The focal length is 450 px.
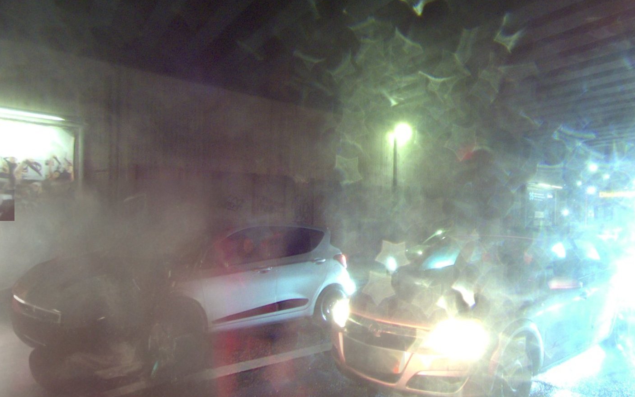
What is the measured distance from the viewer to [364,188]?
15571 millimetres

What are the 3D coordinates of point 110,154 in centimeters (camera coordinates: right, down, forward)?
(-467, -95, 1050)

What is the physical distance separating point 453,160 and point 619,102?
6389mm

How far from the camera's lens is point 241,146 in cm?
1254

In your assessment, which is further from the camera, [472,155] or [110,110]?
[472,155]

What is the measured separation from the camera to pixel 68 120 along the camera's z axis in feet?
32.4

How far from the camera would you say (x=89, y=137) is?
33.5 ft

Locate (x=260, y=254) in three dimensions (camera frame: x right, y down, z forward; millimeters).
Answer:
(-739, 710, 5936)

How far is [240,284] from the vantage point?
5.43 metres

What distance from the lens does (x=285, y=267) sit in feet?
19.3

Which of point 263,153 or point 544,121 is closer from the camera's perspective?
point 263,153

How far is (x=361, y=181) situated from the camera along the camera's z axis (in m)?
15.5

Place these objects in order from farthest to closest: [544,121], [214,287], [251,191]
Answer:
[544,121]
[251,191]
[214,287]

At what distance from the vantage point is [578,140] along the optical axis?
21321 mm

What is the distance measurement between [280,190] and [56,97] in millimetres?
5945

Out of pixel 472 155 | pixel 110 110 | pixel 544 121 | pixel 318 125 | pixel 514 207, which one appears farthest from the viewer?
pixel 514 207

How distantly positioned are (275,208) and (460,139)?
1239cm

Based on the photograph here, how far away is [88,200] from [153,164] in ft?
5.37

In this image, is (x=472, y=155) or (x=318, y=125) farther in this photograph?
(x=472, y=155)

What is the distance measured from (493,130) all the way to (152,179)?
47.8ft

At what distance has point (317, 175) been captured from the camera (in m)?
14.3

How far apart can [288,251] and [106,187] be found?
6294 mm

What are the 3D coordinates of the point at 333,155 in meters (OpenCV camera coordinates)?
(0.54, -1.34, 14.67)
